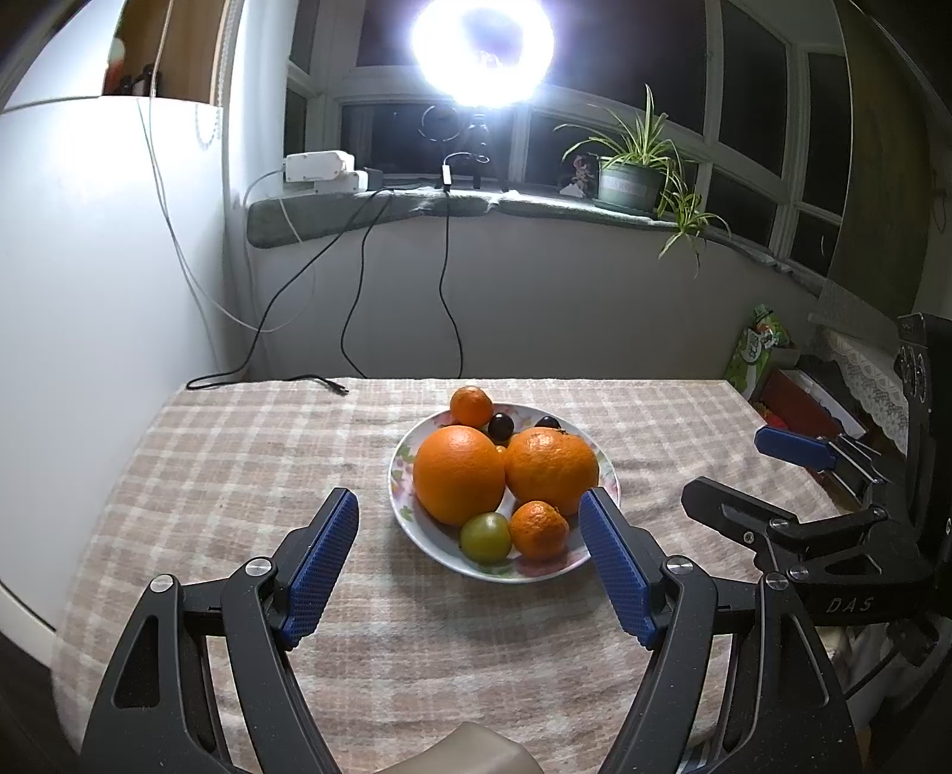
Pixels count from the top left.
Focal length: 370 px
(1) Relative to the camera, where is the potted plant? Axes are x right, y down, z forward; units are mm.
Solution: 323, -434, 588
